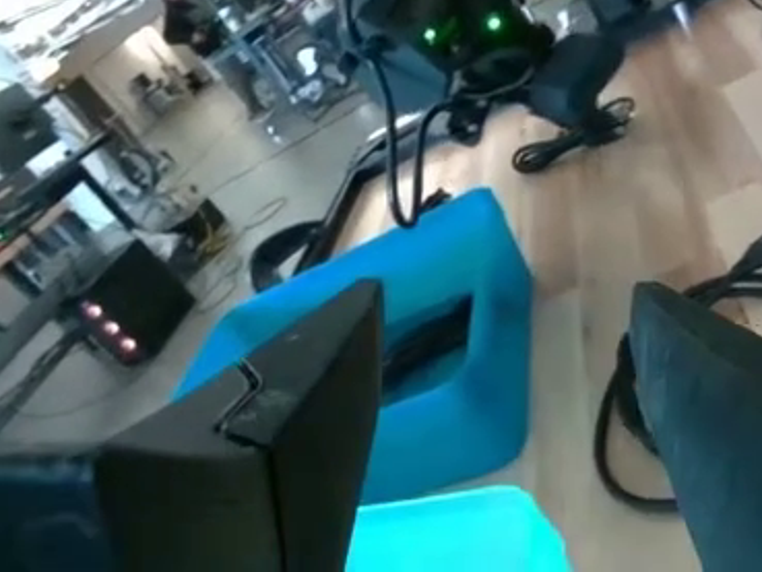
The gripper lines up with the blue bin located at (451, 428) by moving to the left.
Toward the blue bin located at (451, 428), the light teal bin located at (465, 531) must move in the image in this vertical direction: up.
